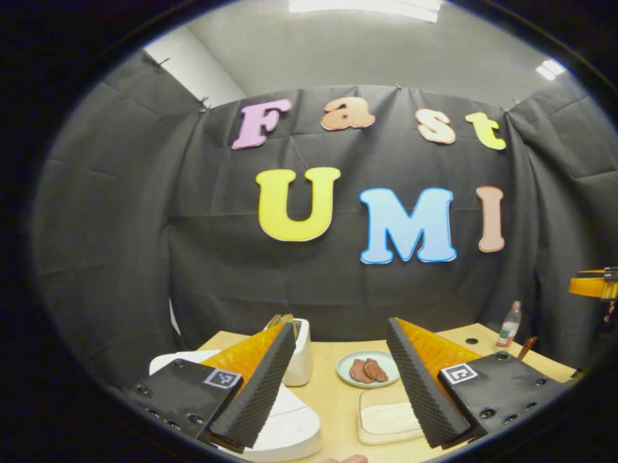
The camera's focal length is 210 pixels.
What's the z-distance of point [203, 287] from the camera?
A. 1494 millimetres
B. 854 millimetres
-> B.
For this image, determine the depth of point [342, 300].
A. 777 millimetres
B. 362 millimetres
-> A.
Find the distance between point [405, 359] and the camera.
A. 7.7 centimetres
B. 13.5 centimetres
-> A.
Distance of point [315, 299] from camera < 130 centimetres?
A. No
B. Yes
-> B.
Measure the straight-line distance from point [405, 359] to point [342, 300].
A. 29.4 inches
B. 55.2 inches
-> A.
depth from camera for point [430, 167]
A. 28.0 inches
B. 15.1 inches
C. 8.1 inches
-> A.
